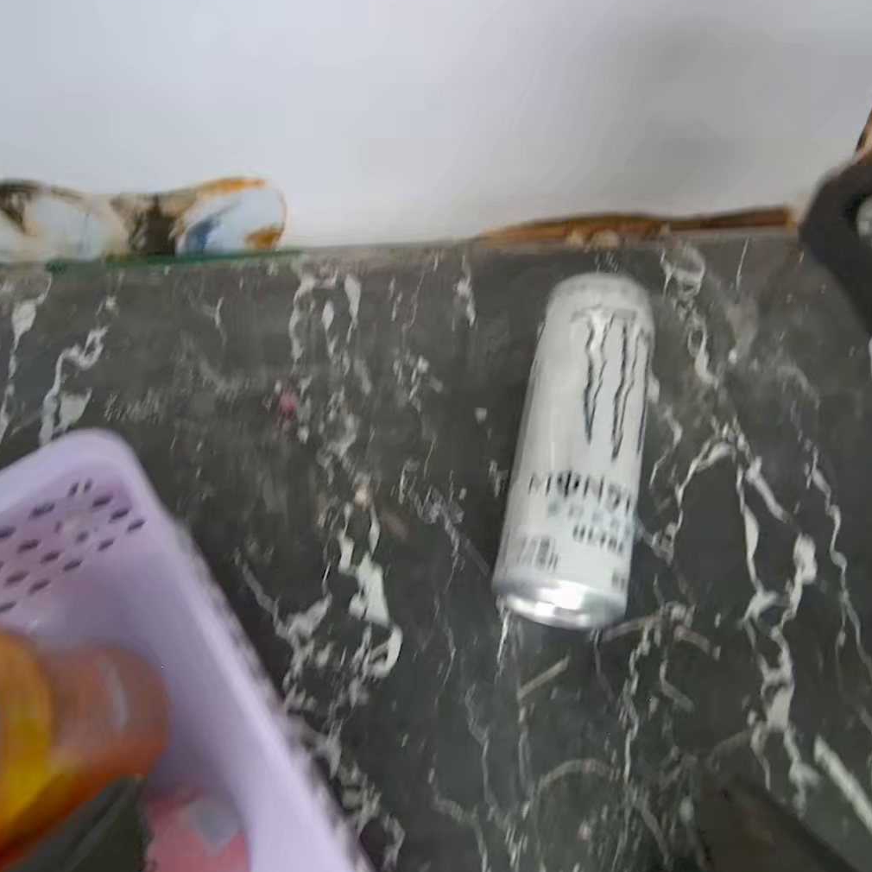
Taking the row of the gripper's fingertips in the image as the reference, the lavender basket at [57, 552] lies above it.
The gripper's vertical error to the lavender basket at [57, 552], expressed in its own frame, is 44 mm down.
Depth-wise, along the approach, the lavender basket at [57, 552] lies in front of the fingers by 136 mm.
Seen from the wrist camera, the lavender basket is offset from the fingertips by 153 mm left.
